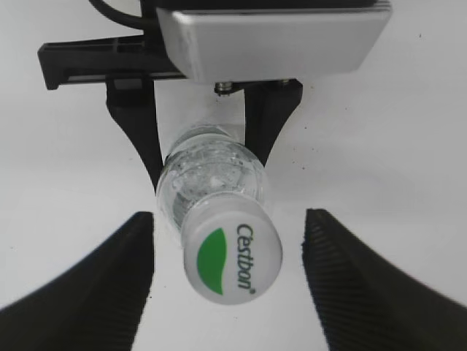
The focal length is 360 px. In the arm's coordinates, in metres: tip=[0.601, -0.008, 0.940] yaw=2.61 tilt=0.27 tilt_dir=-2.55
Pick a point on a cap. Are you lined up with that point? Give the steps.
Cap: at (232, 253)
Where the gripper would land: (231, 237)
Error right in the picture: about -0.001 m
Error up in the picture: about 0.000 m
Picture right, in the arm's axes = (cos(yaw), sin(yaw)) = (cos(2.61), sin(2.61)) = (-0.862, 0.507)
Picture up, in the arm's axes = (-sin(yaw), cos(yaw)) = (-0.507, -0.862)
Move = error right * picture right + error up * picture up = -0.001 * (-0.862, 0.507) + 0.000 * (-0.507, -0.862) = (0.001, -0.001) m
Target = tip + move = (0.601, -0.008) + (0.001, -0.001) = (0.602, -0.009) m
Distance to move = sqrt(0.001^2 + (-0.001)^2) = 0.001 m
Lined up (within 0.02 m)? 0.001 < 0.02, so yes
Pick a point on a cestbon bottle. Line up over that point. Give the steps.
Cestbon bottle: at (212, 176)
Where the gripper would land: (231, 237)
Error right in the picture: about -0.003 m
Error up in the picture: about 0.012 m
Picture right, in the arm's axes = (cos(yaw), sin(yaw)) = (cos(2.61), sin(2.61)) = (-0.862, 0.507)
Picture up, in the arm's axes = (-sin(yaw), cos(yaw)) = (-0.507, -0.862)
Move = error right * picture right + error up * picture up = -0.003 * (-0.862, 0.507) + 0.012 * (-0.507, -0.862) = (-0.003, -0.012) m
Target = tip + move = (0.601, -0.008) + (-0.003, -0.012) = (0.598, -0.020) m
Distance to move = sqrt((-0.003)^2 + (-0.012)^2) = 0.012 m
Lined up before moving (within 0.02 m)? 0.012 < 0.02, so yes
